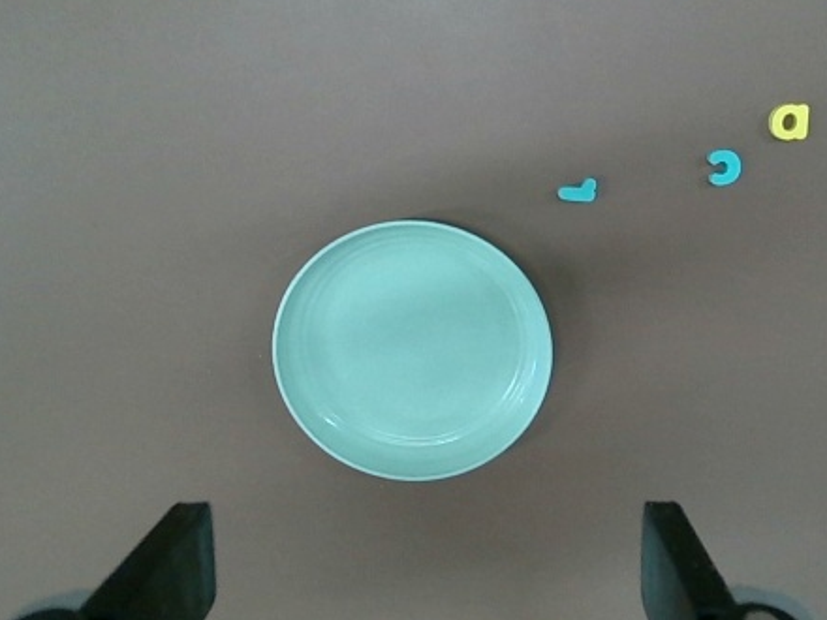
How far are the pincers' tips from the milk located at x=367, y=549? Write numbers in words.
Not in the image.

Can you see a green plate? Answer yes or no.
Yes.

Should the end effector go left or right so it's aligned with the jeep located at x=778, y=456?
Not in this picture.

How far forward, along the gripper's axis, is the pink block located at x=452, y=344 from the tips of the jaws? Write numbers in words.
Not in the image.

